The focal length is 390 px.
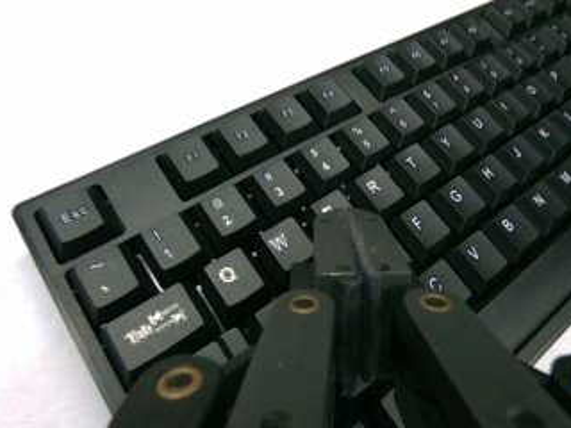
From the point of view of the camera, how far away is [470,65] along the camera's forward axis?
16.6 cm

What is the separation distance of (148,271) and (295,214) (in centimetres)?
4.8

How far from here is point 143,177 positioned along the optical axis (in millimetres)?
127

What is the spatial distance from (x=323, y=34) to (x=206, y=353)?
0.163m

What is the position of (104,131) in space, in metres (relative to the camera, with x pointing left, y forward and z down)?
(0.071, 0.157, -0.033)

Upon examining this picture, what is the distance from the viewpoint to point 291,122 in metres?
0.137

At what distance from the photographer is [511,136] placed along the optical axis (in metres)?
0.153

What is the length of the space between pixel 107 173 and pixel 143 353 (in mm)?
58

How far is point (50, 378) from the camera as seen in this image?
0.381ft

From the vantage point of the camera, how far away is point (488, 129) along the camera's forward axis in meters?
0.147

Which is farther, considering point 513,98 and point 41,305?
point 513,98

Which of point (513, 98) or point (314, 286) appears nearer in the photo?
point (314, 286)

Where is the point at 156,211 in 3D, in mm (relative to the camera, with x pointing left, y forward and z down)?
(39, 122, -1)

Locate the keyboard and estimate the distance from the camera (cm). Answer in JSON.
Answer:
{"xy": [488, 152], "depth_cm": 14.8}

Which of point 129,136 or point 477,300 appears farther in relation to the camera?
point 129,136

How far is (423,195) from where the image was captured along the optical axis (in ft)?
0.444

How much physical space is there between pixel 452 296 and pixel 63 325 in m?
0.114

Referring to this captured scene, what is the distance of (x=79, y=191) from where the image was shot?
0.120 m
